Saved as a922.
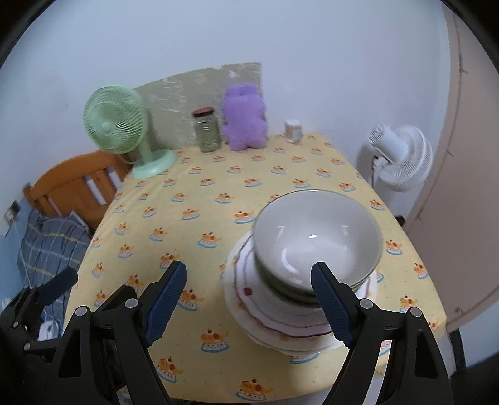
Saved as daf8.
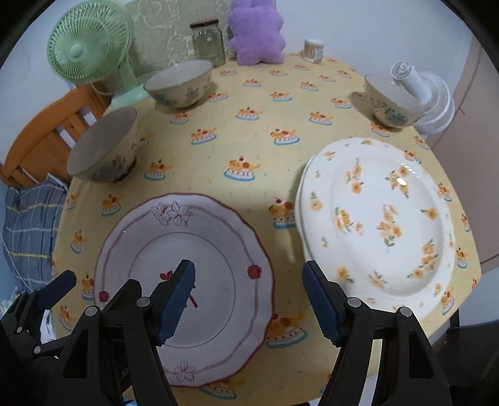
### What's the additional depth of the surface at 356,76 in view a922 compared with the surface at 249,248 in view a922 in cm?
24.5 centimeters

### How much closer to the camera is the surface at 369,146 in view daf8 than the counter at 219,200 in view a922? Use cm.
23.8 centimeters

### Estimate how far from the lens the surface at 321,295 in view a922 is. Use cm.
9.5 centimeters

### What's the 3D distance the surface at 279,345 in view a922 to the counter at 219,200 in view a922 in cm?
32.0 centimeters

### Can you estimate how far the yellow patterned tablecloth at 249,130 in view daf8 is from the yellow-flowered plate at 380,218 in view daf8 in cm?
20.5 centimeters

